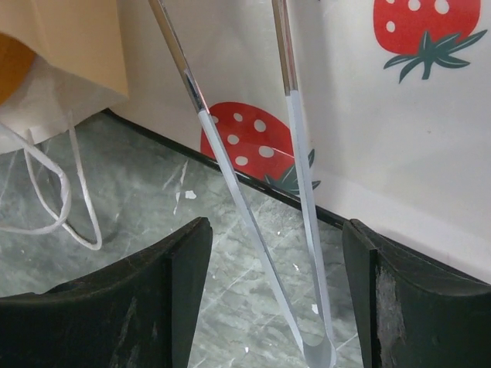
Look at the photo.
**Question:** In a left-to-right scan of the image, is the paper bag at (x=67, y=92) met after or before the midpoint?
**Answer:** before

**Question:** If you ran np.flipud on the photo, which side would the strawberry-print tray at (x=455, y=88) appear on, left or right?
**Answer:** right

